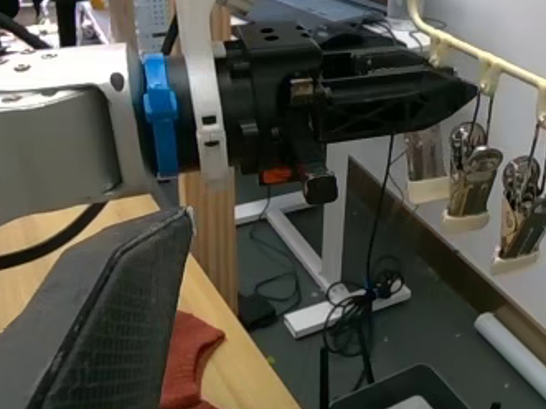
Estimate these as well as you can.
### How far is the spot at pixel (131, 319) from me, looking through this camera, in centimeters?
The camera is 8.3 centimeters from the spot at pixel (131, 319).

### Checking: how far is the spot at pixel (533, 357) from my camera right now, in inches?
That's 46.5 inches.

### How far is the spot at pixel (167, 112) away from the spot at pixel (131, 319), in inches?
7.0 inches or so.

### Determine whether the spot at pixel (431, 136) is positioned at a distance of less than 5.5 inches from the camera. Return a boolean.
False

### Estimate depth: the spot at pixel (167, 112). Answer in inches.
Around 9.9 inches.

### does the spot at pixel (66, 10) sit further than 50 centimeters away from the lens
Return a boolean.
True

